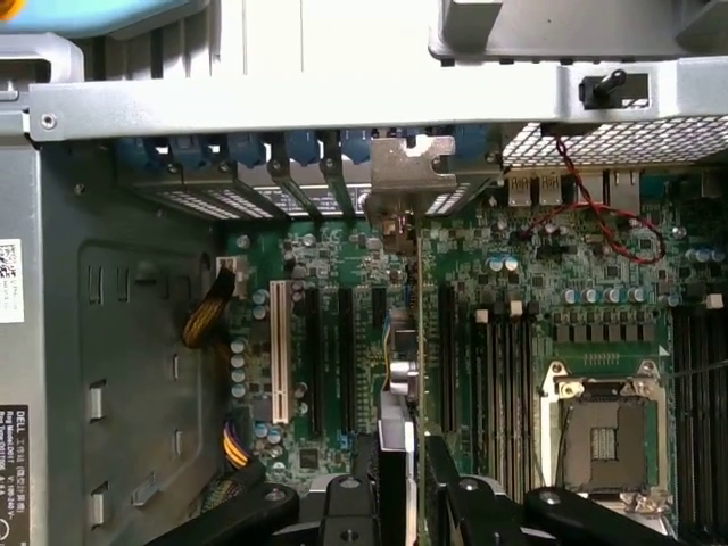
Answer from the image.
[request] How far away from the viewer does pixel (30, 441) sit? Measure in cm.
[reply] About 13.6 cm from the camera.
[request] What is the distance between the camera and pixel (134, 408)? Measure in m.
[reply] 0.188 m, roughly.
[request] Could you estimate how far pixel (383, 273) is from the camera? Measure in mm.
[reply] It's 280 mm away.
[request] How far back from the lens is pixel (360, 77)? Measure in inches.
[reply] About 5.1 in.
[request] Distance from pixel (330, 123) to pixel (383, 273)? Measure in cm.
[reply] Best guess: 15.8 cm.
